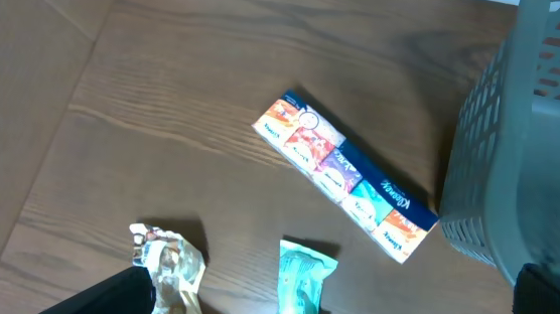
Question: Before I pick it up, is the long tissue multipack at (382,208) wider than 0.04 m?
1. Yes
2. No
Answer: 1.

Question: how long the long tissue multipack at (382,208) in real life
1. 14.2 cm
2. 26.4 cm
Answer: 2.

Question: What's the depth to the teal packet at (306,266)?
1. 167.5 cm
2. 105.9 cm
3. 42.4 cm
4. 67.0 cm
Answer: 3.

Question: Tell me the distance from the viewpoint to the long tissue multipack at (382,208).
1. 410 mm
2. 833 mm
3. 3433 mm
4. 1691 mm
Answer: 1.

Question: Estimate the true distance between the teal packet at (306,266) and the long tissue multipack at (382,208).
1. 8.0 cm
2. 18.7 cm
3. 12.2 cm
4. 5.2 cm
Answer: 3.

